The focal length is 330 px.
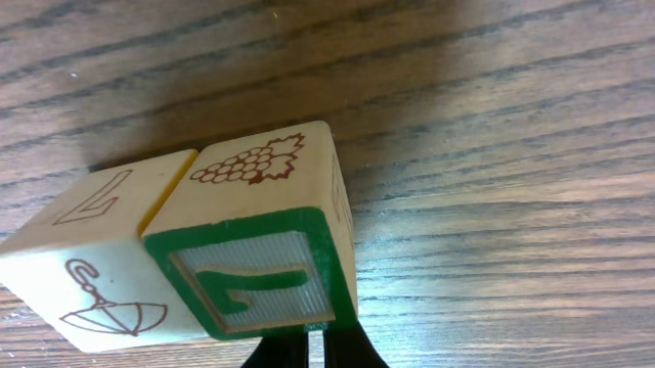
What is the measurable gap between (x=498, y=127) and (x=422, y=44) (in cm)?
2.5

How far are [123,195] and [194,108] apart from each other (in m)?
0.02

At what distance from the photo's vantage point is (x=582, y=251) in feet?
0.30

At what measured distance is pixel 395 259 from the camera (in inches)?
3.71

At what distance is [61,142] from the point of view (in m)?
0.08

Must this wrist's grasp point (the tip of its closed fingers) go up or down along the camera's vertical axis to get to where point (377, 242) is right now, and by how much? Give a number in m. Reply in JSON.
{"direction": "up", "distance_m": 0.018}

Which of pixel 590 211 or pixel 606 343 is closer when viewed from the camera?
pixel 590 211

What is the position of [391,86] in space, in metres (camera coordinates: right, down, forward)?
(0.014, -0.019, 0.067)

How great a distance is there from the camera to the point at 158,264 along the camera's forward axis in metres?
0.05

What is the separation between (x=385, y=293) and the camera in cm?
10.3

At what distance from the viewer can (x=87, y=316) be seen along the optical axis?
0.06 meters

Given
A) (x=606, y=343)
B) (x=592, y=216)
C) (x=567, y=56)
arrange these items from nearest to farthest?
1. (x=567, y=56)
2. (x=592, y=216)
3. (x=606, y=343)

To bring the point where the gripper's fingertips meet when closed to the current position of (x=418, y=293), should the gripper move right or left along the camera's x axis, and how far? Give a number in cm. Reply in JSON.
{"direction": "right", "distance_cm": 2.9}

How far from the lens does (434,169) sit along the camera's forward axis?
0.08m

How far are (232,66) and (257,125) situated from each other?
13 mm

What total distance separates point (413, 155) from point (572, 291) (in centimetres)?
7.2

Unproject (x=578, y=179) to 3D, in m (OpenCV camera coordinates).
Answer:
(0.060, -0.001, 0.078)

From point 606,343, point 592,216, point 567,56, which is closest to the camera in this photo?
point 567,56

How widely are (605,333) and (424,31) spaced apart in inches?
4.72

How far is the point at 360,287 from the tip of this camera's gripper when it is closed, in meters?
0.01

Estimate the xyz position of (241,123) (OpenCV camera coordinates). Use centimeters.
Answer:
(-1.8, -1.3, 7.3)

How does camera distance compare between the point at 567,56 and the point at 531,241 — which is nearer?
the point at 567,56

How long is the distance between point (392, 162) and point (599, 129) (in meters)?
0.04

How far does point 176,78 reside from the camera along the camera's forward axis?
2.65 inches

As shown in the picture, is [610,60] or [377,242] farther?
[377,242]

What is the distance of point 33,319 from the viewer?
4.57 inches

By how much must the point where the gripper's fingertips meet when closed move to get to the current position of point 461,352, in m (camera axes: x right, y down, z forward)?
(0.050, 0.027, 0.025)
